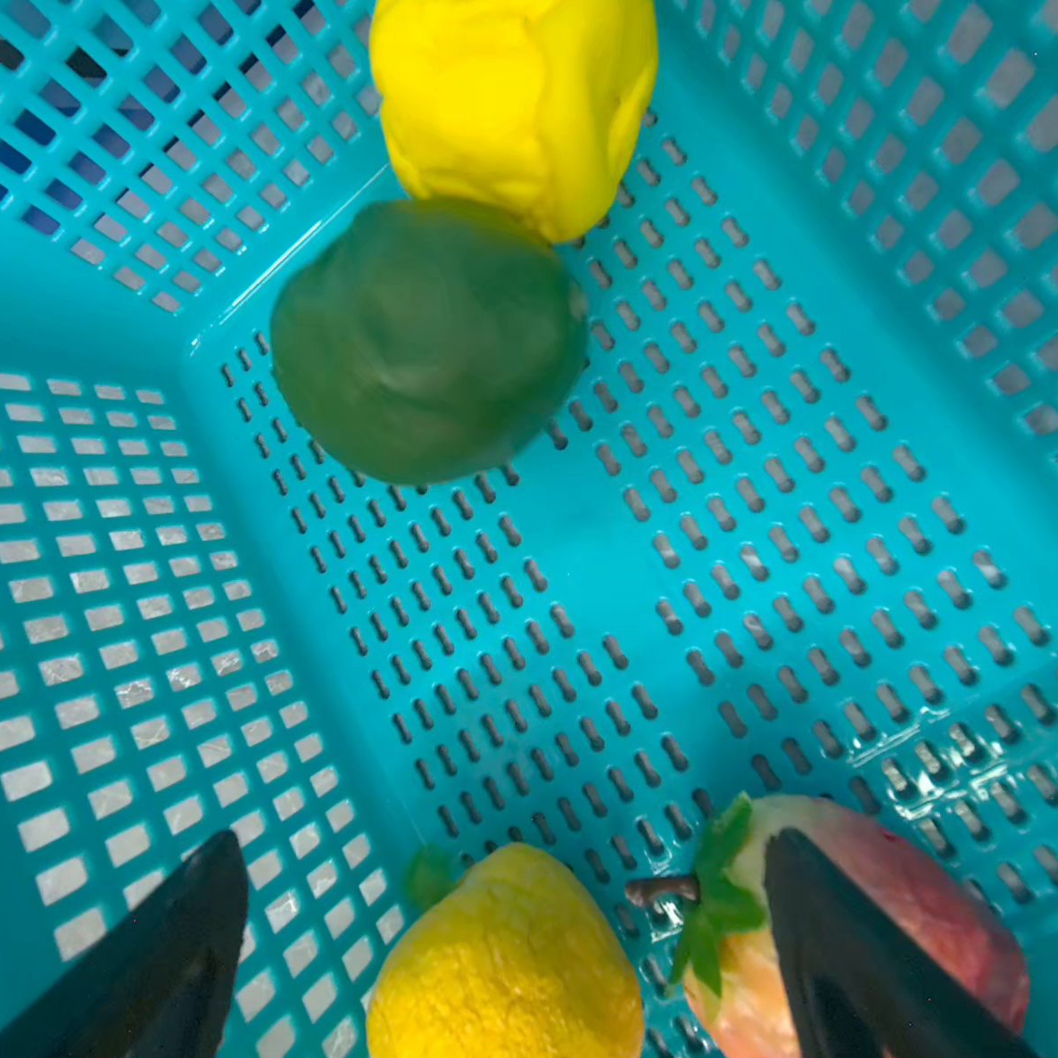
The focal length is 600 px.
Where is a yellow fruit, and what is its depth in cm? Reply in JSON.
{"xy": [509, 979], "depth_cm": 12.6}
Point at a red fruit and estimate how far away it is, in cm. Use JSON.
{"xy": [926, 901], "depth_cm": 11.9}
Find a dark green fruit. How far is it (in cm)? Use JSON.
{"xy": [426, 332], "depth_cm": 12.4}
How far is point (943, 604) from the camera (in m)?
0.151
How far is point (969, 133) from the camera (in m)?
0.114
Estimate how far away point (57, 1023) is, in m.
0.060
